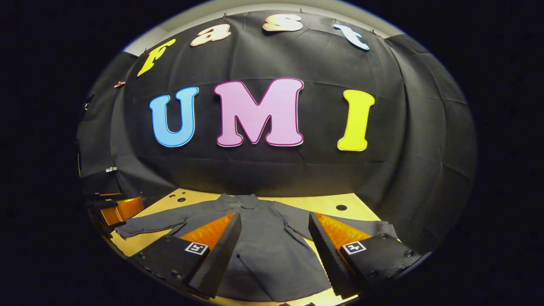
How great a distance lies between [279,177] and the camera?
2.072 ft

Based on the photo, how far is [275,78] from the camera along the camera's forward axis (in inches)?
18.40

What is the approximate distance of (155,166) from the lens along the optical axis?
1.777 feet

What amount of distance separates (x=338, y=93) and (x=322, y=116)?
0.489ft

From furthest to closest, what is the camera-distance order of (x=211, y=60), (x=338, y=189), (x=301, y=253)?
(x=338, y=189) > (x=211, y=60) > (x=301, y=253)

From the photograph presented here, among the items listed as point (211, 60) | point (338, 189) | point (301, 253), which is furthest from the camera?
point (338, 189)

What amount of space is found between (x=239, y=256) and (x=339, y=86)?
31.64 inches

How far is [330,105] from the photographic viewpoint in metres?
0.50

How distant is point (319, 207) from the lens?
0.60 m

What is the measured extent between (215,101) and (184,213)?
57.6 cm

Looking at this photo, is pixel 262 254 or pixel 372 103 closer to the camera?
pixel 262 254

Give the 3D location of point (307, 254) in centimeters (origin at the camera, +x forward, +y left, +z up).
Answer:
(29.4, -10.3, -33.0)

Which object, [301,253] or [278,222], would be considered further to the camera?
[278,222]

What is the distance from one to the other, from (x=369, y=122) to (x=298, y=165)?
425 millimetres

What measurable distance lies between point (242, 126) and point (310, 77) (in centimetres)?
37.1

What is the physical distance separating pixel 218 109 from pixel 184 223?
55.5 cm

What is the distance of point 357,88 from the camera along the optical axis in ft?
1.53

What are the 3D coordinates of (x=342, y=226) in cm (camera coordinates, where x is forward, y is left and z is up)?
(9.6, -6.3, -7.2)

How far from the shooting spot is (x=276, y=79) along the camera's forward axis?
1.532 ft

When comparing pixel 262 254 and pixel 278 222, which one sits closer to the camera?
pixel 262 254

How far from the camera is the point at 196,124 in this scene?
0.52m

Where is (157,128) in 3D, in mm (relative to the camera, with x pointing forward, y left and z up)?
(472, 559, 152)

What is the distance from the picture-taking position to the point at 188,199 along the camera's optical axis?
61.0 centimetres
